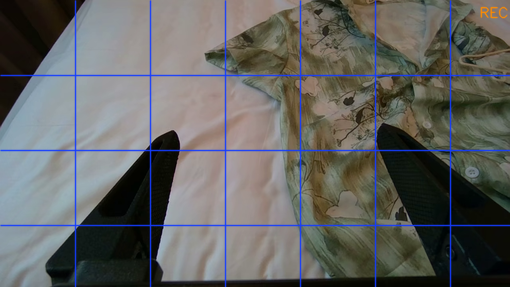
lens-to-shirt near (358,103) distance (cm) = 38
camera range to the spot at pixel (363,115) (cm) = 37
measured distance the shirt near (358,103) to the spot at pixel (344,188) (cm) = 14
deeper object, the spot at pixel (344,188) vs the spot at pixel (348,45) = spot at pixel (348,45)
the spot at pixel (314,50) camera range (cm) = 47
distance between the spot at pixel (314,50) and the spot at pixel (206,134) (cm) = 26
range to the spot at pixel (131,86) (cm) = 40
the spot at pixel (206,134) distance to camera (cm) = 36
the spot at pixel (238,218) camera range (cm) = 30
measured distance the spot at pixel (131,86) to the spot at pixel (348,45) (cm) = 38
